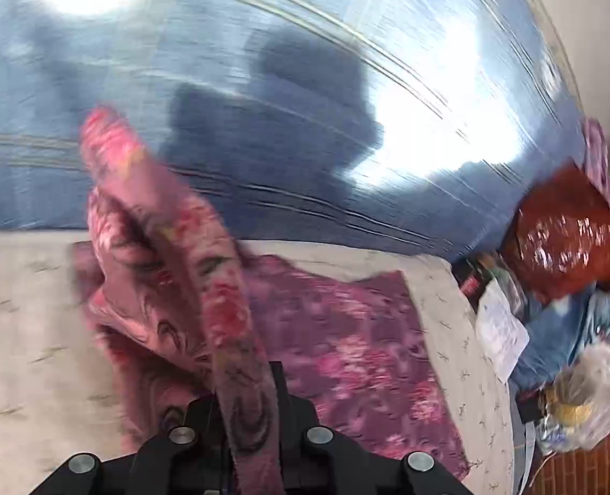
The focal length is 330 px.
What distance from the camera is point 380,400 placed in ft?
0.818

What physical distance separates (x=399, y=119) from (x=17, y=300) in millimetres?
347

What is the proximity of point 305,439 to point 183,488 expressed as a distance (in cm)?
3.2

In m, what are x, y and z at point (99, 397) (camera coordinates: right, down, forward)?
(-0.120, 0.087, 0.150)

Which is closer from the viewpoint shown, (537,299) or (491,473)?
(491,473)

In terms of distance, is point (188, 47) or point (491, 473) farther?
point (491, 473)

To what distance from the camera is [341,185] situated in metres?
0.323

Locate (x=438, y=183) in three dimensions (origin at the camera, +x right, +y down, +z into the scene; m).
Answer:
(0.166, -0.082, 0.379)

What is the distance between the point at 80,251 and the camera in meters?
0.196

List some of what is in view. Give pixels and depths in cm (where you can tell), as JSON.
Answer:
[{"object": "purple floral garment", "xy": [352, 358], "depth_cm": 25.8}, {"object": "red bag", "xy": [565, 235]}]

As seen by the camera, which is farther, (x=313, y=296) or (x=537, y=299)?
(x=537, y=299)

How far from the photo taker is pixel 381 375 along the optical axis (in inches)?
10.41

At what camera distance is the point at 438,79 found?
26.8cm

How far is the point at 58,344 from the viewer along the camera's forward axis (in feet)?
0.501

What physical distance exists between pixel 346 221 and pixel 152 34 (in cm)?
26.5

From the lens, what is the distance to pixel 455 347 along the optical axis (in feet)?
1.223

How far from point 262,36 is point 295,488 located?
24.0 centimetres

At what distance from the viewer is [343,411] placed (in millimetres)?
226
